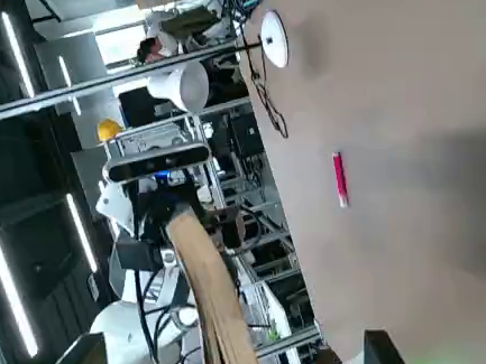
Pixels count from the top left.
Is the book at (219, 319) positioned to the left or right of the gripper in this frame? left
